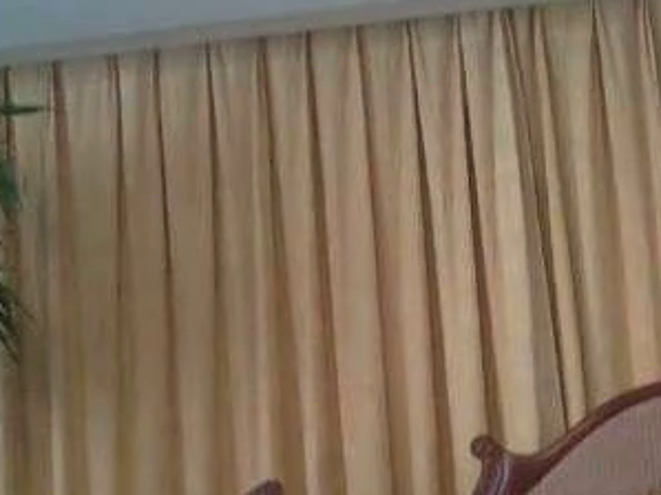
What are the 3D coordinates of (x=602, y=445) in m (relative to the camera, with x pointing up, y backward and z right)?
(-0.473, -1.991, 0.652)

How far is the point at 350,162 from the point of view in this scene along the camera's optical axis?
2.82 meters

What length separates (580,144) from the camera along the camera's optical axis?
8.852 ft

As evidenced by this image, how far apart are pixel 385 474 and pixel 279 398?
410 mm

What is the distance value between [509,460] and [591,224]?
3.013ft

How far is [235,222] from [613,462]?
145.4cm

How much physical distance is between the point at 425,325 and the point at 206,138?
95.7 cm

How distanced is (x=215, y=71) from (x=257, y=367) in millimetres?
995

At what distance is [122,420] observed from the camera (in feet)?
9.23

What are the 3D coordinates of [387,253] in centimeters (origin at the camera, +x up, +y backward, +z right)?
(-2.0, -273.5, 18.4)

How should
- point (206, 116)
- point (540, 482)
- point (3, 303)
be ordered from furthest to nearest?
point (206, 116), point (3, 303), point (540, 482)

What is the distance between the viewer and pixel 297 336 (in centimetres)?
274.3

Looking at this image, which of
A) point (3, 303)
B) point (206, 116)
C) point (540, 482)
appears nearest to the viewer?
point (540, 482)

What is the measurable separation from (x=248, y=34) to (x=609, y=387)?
161.3 cm

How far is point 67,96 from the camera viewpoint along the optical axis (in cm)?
307.1

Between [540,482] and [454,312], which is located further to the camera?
[454,312]

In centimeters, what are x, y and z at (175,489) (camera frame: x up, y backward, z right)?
(-76.9, -273.8, -48.9)

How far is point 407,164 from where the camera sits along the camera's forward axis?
2.78 meters

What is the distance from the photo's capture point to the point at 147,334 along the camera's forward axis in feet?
9.35

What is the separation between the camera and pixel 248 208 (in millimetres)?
2865

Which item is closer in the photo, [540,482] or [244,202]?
[540,482]

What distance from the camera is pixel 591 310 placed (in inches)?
101.97

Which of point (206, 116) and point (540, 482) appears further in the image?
point (206, 116)
